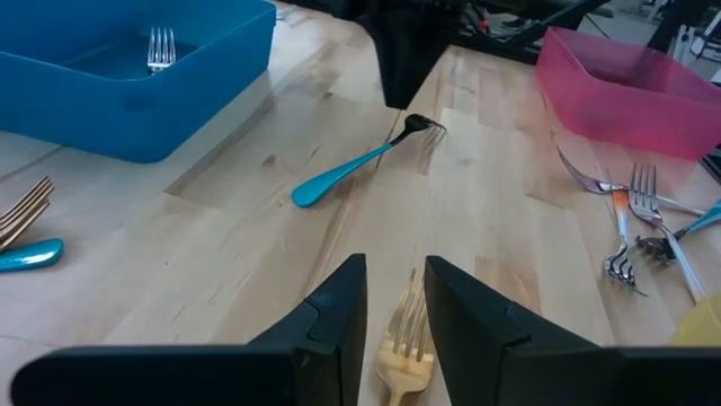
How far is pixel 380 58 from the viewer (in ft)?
0.995

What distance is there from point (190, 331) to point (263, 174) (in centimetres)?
13.5

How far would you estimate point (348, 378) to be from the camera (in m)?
0.069

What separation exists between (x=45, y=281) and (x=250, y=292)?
0.343 ft

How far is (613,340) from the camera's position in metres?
0.220

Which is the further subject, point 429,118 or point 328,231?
point 429,118

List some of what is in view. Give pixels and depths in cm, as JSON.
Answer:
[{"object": "all-gold fork", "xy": [407, 337], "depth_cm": 19.8}]

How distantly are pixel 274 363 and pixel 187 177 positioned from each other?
0.869 ft

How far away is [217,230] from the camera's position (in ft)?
0.767

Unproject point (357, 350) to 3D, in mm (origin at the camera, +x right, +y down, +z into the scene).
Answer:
(-1, 32, 81)

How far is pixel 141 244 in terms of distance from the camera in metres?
0.216

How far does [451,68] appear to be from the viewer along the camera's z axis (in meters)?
0.551

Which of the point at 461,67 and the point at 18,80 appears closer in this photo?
the point at 18,80

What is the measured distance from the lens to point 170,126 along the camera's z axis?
0.270 meters

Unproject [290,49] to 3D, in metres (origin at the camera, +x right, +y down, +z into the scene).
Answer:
(-0.102, -0.217, 0.501)

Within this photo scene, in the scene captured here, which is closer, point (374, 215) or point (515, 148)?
point (374, 215)

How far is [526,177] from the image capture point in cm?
34.9

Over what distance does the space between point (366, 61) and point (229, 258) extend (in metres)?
0.384
